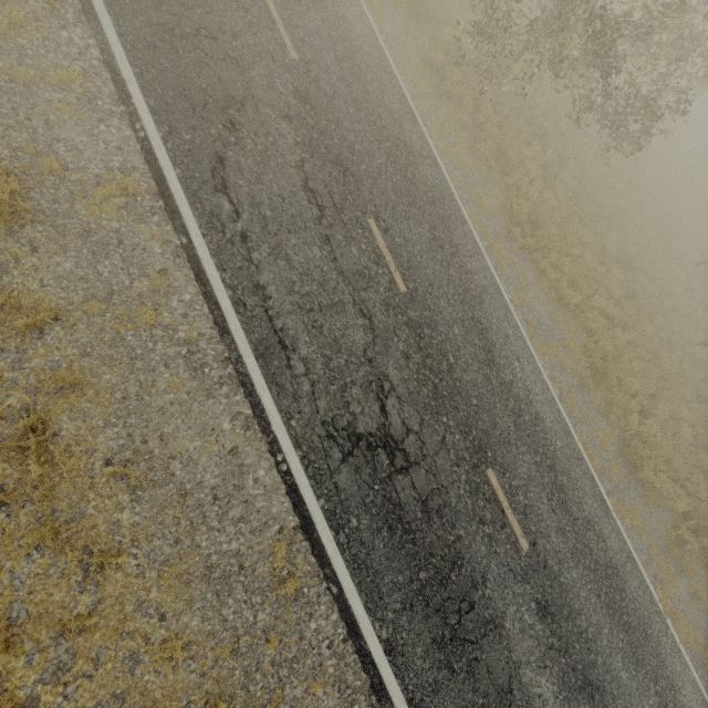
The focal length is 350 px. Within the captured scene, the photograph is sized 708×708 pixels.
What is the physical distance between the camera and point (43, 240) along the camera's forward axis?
4.81m

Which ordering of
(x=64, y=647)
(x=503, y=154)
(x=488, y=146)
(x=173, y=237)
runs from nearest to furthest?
1. (x=64, y=647)
2. (x=173, y=237)
3. (x=488, y=146)
4. (x=503, y=154)

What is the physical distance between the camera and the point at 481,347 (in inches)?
329

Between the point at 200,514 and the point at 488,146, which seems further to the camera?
the point at 488,146

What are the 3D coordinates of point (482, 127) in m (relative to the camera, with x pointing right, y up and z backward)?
(4.34, 7.62, -11.93)

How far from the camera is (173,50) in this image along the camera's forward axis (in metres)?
6.49

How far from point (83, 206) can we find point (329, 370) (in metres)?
4.40

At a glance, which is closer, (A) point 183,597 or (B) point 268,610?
(A) point 183,597

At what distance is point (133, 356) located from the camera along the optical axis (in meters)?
4.94

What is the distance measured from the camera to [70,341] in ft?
15.2

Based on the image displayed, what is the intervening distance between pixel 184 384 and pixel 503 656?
7.14 meters

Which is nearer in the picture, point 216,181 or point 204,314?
point 204,314

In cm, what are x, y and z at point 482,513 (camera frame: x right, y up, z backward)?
(251, -311, -689)

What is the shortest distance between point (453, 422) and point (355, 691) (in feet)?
14.8

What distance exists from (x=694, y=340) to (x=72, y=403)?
869 inches

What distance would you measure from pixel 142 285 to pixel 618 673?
468 inches

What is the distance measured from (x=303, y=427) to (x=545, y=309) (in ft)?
28.9

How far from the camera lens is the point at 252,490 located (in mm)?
5195

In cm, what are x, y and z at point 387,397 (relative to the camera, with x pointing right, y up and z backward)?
(63, -81, -658)

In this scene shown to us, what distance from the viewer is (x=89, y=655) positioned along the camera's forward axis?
12.8 feet

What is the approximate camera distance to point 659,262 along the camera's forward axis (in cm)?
1678

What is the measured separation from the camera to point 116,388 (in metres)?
4.74

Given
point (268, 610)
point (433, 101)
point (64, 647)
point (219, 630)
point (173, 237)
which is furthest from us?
point (433, 101)
